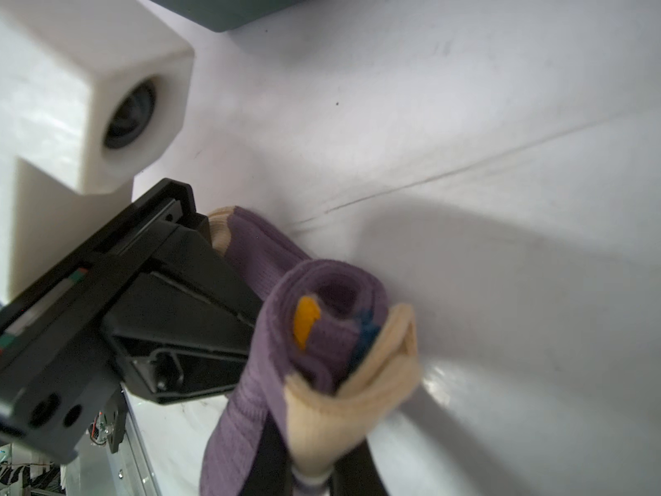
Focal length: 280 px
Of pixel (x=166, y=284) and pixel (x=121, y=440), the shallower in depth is pixel (x=166, y=284).
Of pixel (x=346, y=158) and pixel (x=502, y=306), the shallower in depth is pixel (x=502, y=306).
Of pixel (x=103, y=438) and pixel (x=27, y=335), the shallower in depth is pixel (x=27, y=335).
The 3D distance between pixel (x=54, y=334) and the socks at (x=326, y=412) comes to 3.1 inches.
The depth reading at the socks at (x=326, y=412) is 2.4 inches.
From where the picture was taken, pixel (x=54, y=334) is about 2.9 inches away.
